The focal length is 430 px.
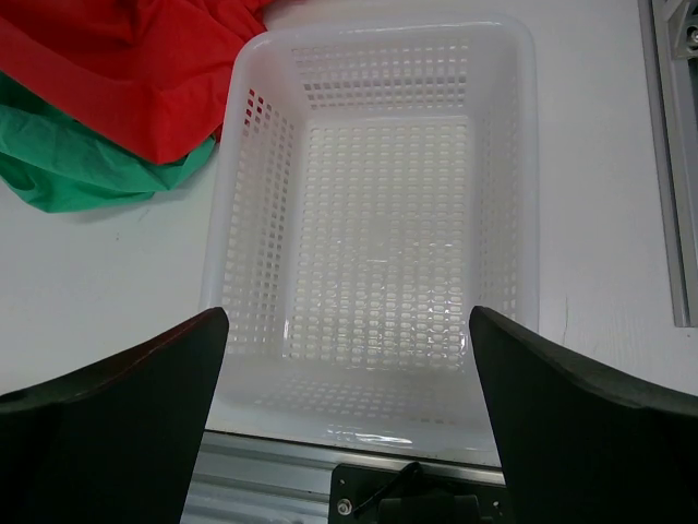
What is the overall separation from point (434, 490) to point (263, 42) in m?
0.427

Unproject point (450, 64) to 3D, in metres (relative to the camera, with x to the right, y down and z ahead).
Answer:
(0.094, -0.189, 0.395)

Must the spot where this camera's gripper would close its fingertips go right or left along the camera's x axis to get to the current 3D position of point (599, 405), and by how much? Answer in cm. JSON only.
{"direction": "right", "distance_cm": 4.4}

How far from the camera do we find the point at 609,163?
0.411 metres

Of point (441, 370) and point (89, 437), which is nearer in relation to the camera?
point (89, 437)

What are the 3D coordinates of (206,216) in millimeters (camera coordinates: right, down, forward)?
(-166, -59, 490)

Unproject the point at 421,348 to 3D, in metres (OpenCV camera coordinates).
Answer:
(0.069, 0.079, 0.413)

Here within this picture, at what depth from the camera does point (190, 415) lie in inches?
4.66

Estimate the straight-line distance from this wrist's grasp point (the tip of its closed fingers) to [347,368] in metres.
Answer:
0.287

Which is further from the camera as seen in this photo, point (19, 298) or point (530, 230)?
point (19, 298)

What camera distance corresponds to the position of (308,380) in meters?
0.404

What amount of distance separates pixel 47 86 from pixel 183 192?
0.174 m

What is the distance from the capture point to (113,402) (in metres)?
0.082

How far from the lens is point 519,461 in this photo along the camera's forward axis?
0.108 meters

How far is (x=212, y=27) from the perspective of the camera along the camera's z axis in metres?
0.472

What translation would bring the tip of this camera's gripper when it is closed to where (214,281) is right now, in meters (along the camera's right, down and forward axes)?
(-0.113, -0.006, 0.209)

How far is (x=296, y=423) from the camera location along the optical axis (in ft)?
1.059

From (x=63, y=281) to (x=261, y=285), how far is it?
0.281 meters

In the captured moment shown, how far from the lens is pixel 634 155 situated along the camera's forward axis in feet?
1.339

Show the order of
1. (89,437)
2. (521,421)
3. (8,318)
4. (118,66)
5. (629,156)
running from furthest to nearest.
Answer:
(8,318)
(118,66)
(629,156)
(521,421)
(89,437)

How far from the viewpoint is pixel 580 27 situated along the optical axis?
44.5 centimetres

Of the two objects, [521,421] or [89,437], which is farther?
[521,421]

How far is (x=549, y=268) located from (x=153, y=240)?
0.433 m

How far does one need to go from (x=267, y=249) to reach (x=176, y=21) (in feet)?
0.961

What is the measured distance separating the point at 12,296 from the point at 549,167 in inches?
25.28

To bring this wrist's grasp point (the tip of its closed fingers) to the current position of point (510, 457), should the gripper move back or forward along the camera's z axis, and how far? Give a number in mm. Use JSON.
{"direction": "back", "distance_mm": 35}

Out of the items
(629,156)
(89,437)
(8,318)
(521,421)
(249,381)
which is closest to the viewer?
(89,437)
